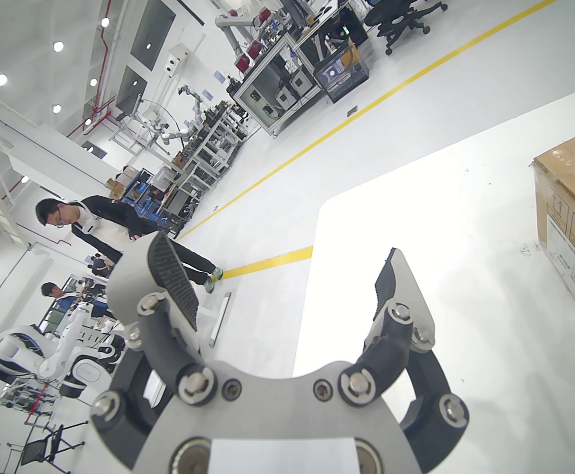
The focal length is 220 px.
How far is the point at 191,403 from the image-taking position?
0.054m

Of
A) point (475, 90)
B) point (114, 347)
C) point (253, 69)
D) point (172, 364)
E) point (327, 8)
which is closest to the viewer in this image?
point (172, 364)

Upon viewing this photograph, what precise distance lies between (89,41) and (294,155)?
5.620 m

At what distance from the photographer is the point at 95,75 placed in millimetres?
4950

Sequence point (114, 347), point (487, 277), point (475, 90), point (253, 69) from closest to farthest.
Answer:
point (487, 277), point (475, 90), point (253, 69), point (114, 347)

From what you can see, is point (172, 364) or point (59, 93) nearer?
point (172, 364)

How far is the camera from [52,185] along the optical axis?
4434 millimetres

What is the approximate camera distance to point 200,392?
2.25 inches

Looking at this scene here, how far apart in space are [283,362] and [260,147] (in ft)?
11.382

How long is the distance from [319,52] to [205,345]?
332.1 cm

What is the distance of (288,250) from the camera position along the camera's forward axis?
171.3 cm

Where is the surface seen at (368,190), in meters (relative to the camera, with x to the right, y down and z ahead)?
(0.233, -0.129, 0.565)

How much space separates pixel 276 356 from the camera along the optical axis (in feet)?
4.188

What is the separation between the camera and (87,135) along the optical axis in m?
5.580

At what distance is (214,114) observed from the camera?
473.4 centimetres

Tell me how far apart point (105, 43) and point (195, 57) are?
2.075 m

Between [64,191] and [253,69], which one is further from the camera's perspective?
[64,191]

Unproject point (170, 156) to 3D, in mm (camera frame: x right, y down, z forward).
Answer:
(-2637, -1973, 5031)

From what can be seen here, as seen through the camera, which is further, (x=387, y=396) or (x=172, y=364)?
(x=387, y=396)

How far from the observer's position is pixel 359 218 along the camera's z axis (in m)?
0.538

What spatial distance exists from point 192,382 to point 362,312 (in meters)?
0.408

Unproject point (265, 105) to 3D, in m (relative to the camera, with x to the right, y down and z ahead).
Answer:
(-0.226, -2.039, 3.207)

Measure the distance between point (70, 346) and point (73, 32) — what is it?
19.840ft
